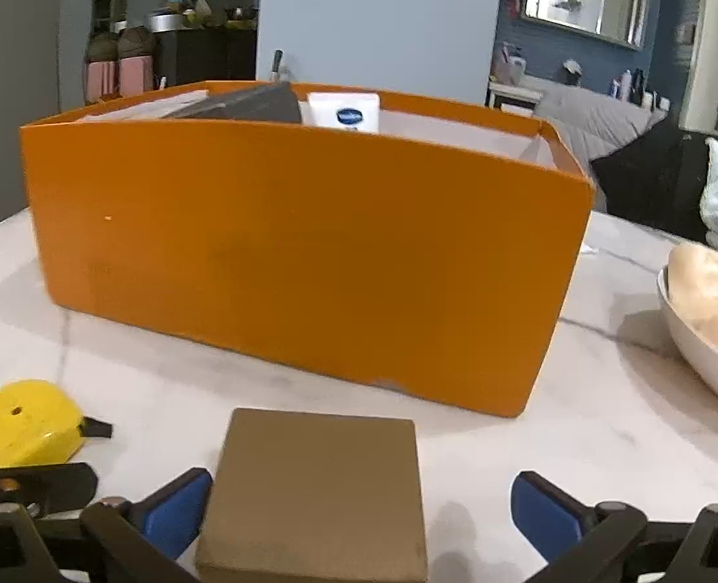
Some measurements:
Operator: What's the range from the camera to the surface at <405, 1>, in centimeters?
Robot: 157.9 centimeters.
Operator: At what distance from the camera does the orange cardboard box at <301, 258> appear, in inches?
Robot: 8.1 inches.
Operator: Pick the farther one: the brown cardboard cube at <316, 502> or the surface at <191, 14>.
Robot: The surface at <191, 14>.
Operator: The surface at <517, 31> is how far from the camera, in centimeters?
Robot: 196.4 centimeters.
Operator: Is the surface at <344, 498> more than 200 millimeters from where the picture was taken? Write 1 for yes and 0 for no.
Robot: 0
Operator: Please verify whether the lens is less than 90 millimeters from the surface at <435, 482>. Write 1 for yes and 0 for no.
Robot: 0
